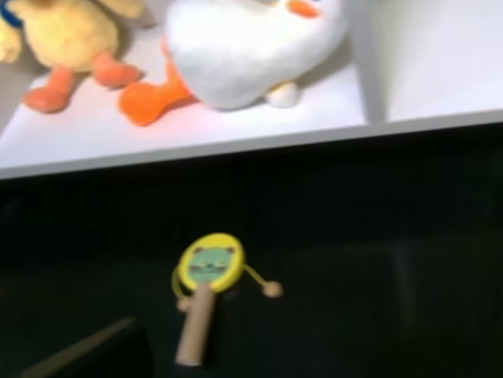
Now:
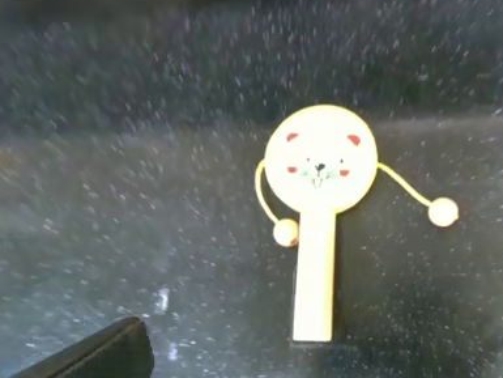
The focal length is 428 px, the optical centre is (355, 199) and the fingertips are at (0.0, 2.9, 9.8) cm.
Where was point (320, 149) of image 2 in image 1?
[212, 256]
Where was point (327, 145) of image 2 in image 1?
[216, 254]
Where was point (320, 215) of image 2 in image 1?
[205, 291]
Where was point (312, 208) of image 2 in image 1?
[201, 288]
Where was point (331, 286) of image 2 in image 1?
[206, 333]
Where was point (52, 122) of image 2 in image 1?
[65, 254]
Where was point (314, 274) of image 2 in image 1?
[195, 323]
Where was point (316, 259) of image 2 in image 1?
[197, 315]
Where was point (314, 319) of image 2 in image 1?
[189, 349]
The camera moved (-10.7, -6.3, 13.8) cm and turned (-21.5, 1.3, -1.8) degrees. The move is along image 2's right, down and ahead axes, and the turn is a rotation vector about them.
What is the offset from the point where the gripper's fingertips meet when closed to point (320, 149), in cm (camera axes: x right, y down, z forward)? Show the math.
In image 1: (212, 256)
Lens distortion: small
Corrected for the turn = (212, 256) rotated by (21.5, -1.3, 1.8) degrees = (198, 88)
Shift in x = 198 - 320 = -122 px
Pixels from centre = 198 - 355 = -157 px
Depth = (focal length * move right - pixels from centre * move ahead) / shift = (428 * (-10.7) - (-157) * 13.8) / (-122) = (-4579.6 - (-2166.6)) / (-122) = -2413 / (-122) = 19.8 cm
Right of the camera = (x - centre x) * depth / focal length = (320 - 355) * 19.8 / 428 = -1.6 cm
Down from the camera = (y - centre y) * depth / focal length = (149 - 199) * 19.8 / 428 = -2.3 cm
From the fingertips = (right, down, depth) - fingertips = (-1.6, -2.3, 19.8) - (0.0, 2.9, 9.8) = (-1.6, -5.2, 10.0) cm
Is that point where the fingertips would close? no
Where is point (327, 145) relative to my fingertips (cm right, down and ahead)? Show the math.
In image 1: (216, 254)
Lens distortion: small
Corrected for the turn = (216, 254) rotated by (21.5, -1.3, 1.8) degrees = (202, 86)
Shift in x = 202 - 327 = -125 px
Pixels from centre = 202 - 355 = -153 px
Depth = (focal length * move right - pixels from centre * move ahead) / shift = (428 * (-10.7) - (-153) * 13.8) / (-125) = (-4579.6 - (-2111.4)) / (-125) = -2468.2 / (-125) = 19.7 cm
Right of the camera = (x - centre x) * depth / focal length = (327 - 355) * 19.7 / 428 = -1.3 cm
Down from the camera = (y - centre y) * depth / focal length = (145 - 199) * 19.7 / 428 = -2.5 cm
From the fingertips = (right, down, depth) - fingertips = (-1.3, -2.5, 19.7) - (0.0, 2.9, 9.8) = (-1.3, -5.4, 9.9) cm
Is that point where the fingertips would close? no
